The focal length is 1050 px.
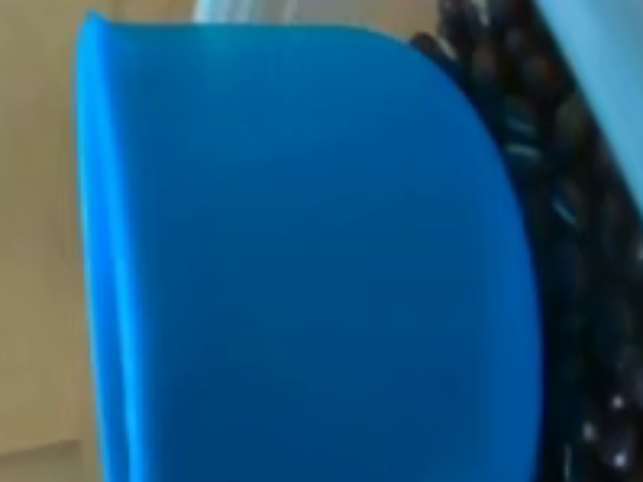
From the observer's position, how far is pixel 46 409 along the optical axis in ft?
3.526

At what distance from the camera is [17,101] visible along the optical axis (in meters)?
0.615

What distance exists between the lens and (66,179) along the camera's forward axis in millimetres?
705

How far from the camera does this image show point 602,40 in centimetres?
7.5

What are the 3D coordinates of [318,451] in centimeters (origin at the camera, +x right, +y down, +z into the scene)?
(-0.1, 2.1, 10.6)

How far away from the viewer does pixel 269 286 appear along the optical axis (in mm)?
104

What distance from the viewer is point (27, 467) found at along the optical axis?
122.9cm

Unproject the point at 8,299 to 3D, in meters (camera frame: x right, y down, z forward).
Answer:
(-0.258, 0.047, 0.835)

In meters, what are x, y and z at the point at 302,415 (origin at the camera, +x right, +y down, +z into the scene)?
(-0.002, 0.017, 0.105)

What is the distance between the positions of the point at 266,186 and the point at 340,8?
5.3cm

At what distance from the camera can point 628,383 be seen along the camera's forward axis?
0.129 meters

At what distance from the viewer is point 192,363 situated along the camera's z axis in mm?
100

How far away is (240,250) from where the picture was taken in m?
0.103
